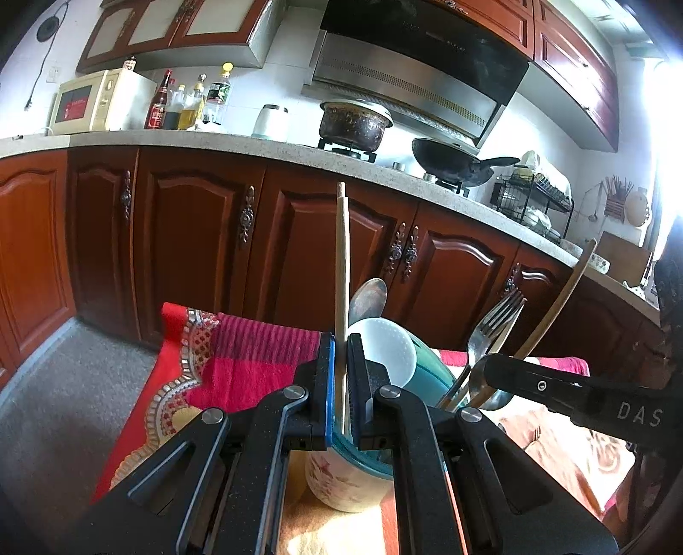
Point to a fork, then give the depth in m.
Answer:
[495, 324], 0.170 m

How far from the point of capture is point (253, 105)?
0.960m

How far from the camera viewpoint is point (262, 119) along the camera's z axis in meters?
0.669

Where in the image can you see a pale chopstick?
(342,264)

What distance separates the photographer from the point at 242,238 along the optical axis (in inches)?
25.45

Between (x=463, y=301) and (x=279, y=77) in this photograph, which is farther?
(x=279, y=77)

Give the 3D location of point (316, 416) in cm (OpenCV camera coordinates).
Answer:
(-0.7, 4.1, 7.1)

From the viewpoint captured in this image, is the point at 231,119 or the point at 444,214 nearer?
the point at 444,214

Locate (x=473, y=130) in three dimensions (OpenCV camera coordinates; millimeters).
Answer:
(648, -709, 993)

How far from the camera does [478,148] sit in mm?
1048

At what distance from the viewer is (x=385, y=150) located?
1.090 m

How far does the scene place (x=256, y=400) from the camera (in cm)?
25.2

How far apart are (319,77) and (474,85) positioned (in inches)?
26.90

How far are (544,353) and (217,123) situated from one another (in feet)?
5.017

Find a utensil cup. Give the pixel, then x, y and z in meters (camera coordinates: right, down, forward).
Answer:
[354,474], at (0.010, 0.109, 0.117)

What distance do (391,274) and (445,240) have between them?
0.184 metres

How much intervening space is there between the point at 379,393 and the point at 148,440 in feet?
0.782

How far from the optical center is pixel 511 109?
0.999 metres

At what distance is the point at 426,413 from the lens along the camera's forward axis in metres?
0.068
